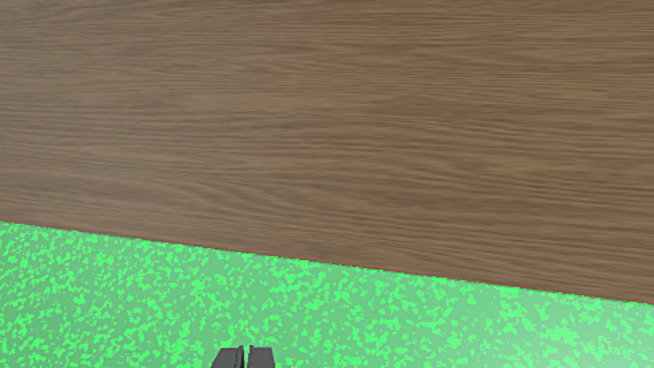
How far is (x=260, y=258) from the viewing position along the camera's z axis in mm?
379

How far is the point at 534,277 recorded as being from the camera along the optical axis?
1125 mm

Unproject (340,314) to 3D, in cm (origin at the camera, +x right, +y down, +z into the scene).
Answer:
(0.8, 8.0, 34.4)

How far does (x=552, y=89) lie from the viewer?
54.05 inches

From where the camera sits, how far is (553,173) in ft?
4.086

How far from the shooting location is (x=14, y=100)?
1.808 metres

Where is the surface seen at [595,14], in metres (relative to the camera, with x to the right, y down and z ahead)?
(0.687, -0.434, 1.478)

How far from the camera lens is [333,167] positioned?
138.2cm

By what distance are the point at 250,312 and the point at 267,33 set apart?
147.0 cm

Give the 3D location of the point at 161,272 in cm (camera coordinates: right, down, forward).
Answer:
(-11.4, 6.1, 38.9)

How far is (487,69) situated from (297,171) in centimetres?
54.7

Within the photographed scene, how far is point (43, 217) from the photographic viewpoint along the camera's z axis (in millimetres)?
1496

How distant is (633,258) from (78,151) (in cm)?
141.1

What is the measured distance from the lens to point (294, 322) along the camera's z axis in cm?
34.8

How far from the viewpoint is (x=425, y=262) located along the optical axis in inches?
46.92
